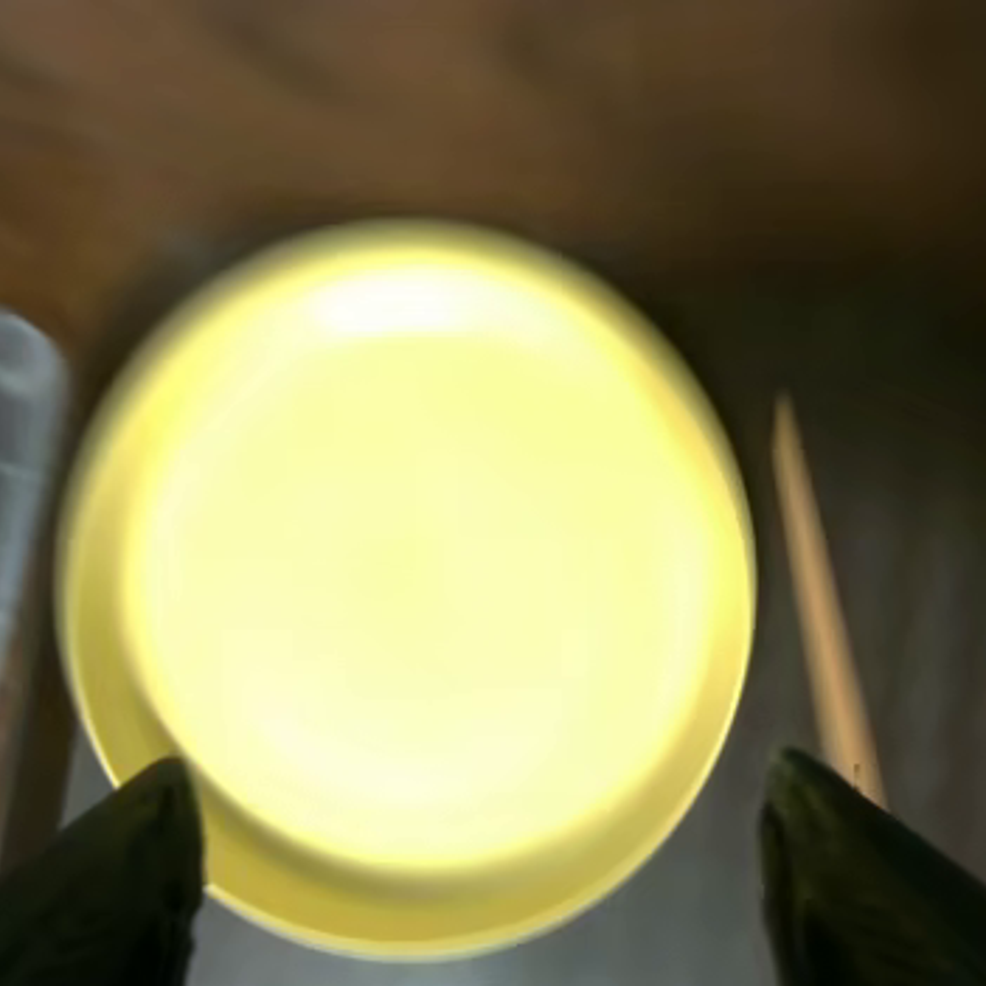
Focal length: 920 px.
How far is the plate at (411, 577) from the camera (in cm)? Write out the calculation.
Real size ≈ 18.7 cm
Edge pixels: (60, 589), (754, 589)
Size in pixels = 754 - 60 = 694 px
Distance = focal length * real size / size in pixels = 920 * 18.7 / 694 = 24.8 cm
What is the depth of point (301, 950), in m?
0.255
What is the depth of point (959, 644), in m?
0.234
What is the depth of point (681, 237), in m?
0.258
